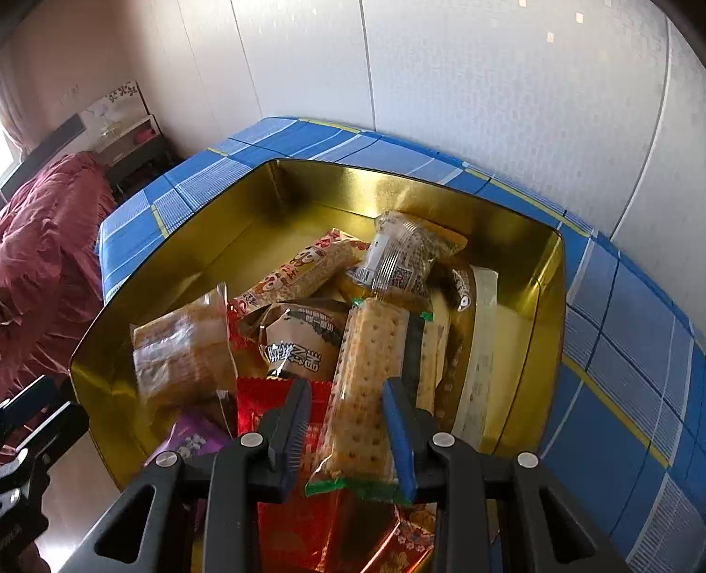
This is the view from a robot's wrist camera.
### What's the depth to pixel (x=430, y=241)? Answer in m. Reply in plain English.
The scene depth at pixel (x=430, y=241) is 0.187 m.

### how far is pixel (x=430, y=241) from pixel (x=520, y=316) in real life
Answer in m. Reply in plain English.
A straight line from pixel (x=520, y=316) to pixel (x=430, y=241) would be 0.085 m long.

### Taking depth into account, what's the distance between pixel (x=484, y=293) and pixel (x=193, y=285)? Answer in m. Reply in plain English.
Straight-line distance, pixel (x=484, y=293) to pixel (x=193, y=285): 0.239 m.

### Of pixel (x=520, y=316) and pixel (x=559, y=125), which is a longer way from the camera? Reply in plain English.
Given pixel (x=520, y=316) and pixel (x=559, y=125), the farther one from the lens is pixel (x=559, y=125).

